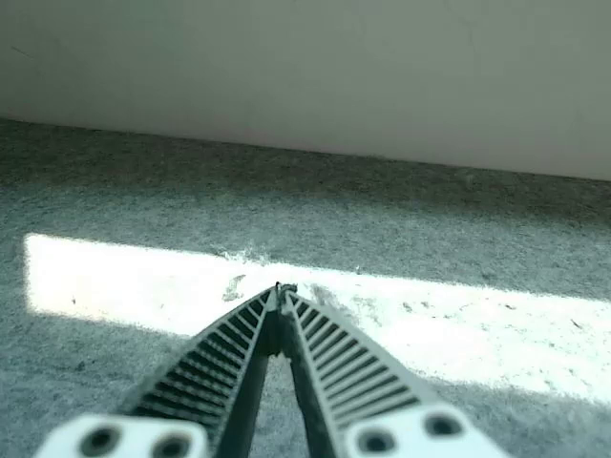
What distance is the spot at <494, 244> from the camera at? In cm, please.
35.3 cm
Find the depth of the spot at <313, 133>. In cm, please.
45.9 cm
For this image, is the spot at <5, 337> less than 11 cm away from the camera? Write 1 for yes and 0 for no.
0
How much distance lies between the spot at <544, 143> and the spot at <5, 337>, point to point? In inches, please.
19.0 in
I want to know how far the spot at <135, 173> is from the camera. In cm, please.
40.8 cm
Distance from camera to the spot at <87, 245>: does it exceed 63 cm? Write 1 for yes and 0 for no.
0
